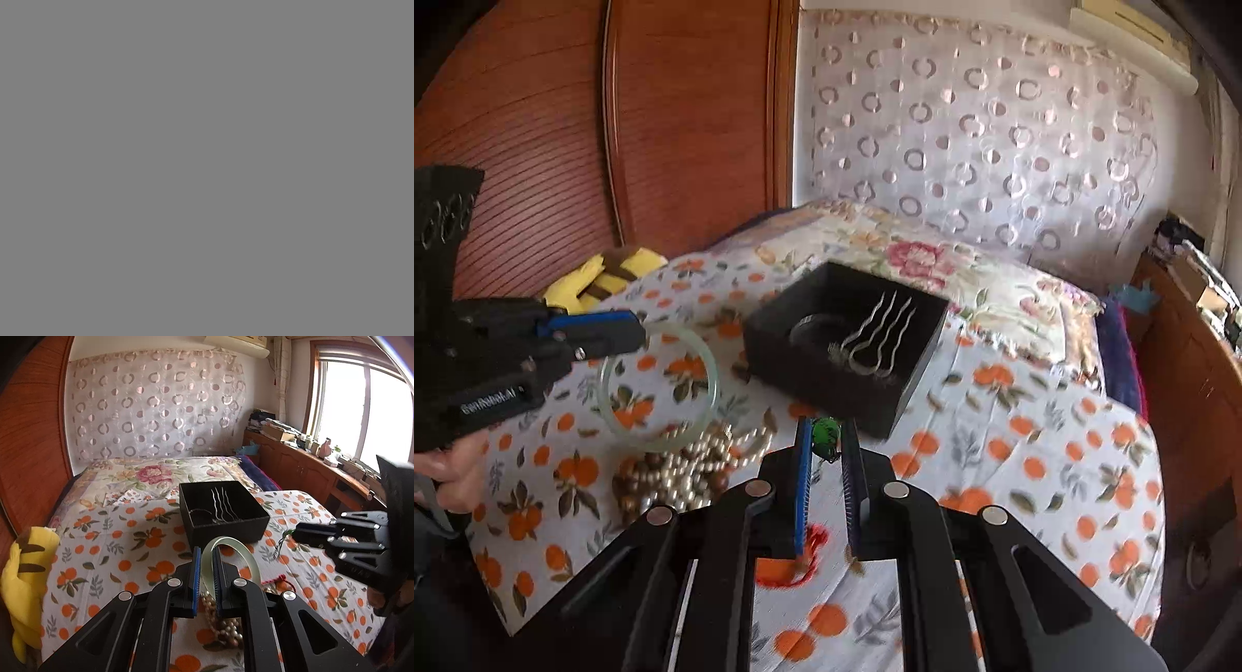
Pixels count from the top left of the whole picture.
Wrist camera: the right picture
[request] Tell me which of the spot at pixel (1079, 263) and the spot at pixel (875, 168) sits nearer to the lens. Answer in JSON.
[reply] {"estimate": "spot at pixel (1079, 263)"}
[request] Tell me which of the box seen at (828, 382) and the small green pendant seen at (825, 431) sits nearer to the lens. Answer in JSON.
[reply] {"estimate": "small green pendant"}
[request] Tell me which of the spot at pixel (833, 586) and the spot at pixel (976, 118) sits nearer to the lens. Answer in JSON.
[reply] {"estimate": "spot at pixel (833, 586)"}
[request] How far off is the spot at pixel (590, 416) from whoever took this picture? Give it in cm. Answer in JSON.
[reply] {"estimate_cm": 22}
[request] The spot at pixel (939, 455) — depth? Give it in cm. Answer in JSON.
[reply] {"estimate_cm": 21}
